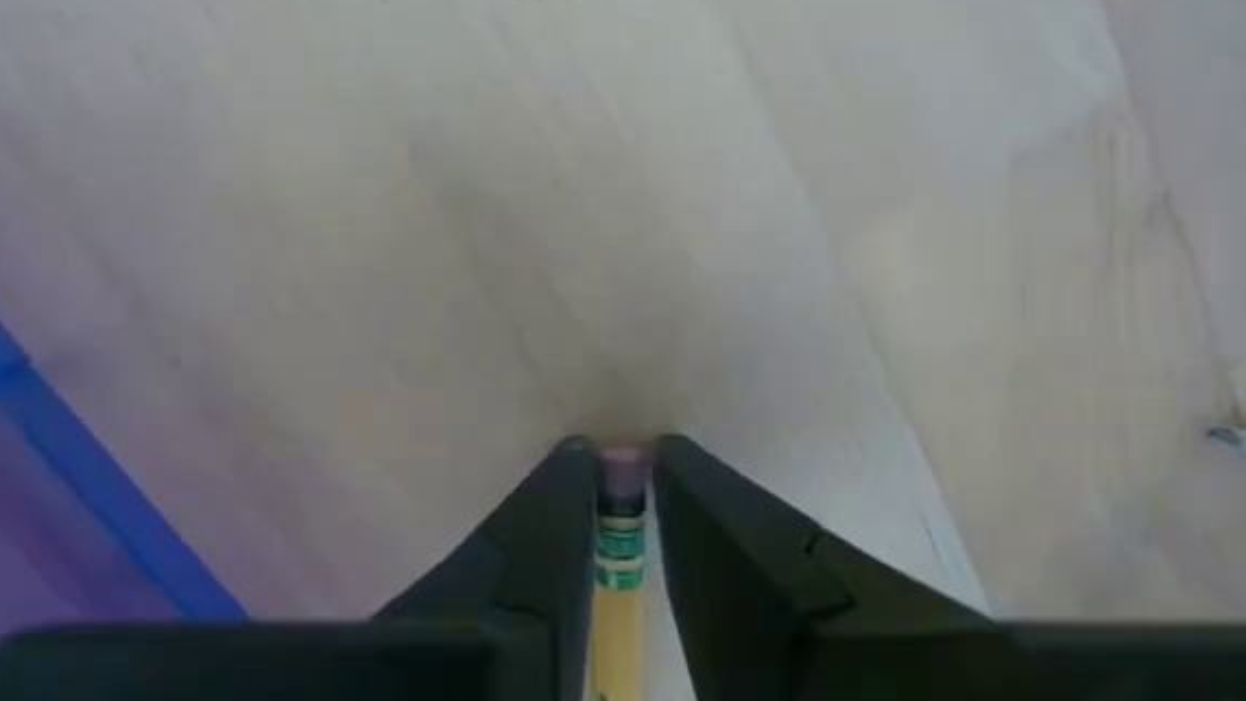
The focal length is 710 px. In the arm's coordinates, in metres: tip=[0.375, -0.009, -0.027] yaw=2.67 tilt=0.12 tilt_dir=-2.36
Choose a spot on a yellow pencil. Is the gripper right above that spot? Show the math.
Yellow pencil: at (618, 560)
Where the gripper would land: (614, 483)
Error right in the image ≈ -0.002 m
Error up in the image ≈ -0.003 m
Image right, in the arm's axes = (cos(yaw), sin(yaw)) = (cos(2.67), sin(2.67)) = (-0.891, 0.454)
Image up, in the arm's axes = (-sin(yaw), cos(yaw)) = (-0.454, -0.891)
Move = error right × image right + error up × image up = -0.002 × (-0.891, 0.454) + (-0.003) × (-0.454, -0.891) = (0.003, 0.002) m
Target = tip + move = (0.375, -0.009) + (0.003, 0.002) = (0.378, -0.007) m
Distance to move = √(0.003² + 0.002²) = 0.004 m
Lined up (within 0.02 m)? 0.004 < 0.02, so yes
